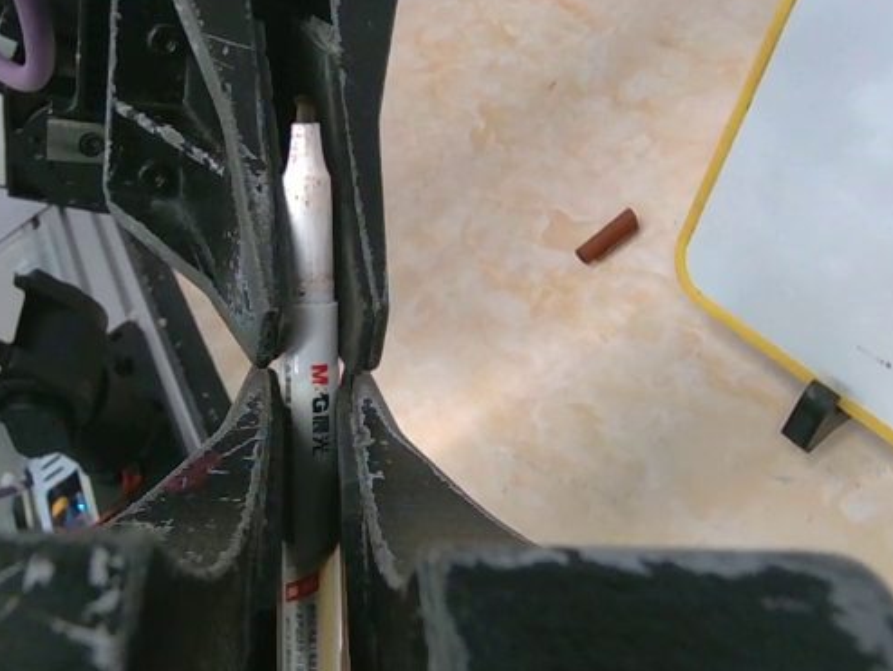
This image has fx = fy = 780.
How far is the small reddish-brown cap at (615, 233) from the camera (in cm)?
45.9
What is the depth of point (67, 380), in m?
0.441
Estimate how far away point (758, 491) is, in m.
0.368
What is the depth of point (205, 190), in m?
0.155
